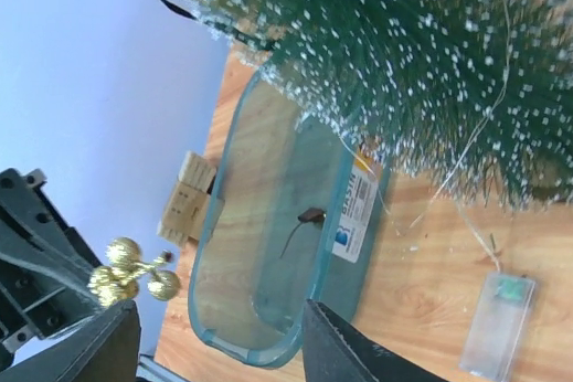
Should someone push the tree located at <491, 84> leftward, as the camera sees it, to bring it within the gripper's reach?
yes
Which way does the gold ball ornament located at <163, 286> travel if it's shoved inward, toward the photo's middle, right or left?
right
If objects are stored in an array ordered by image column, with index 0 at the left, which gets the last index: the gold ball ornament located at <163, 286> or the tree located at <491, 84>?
the tree
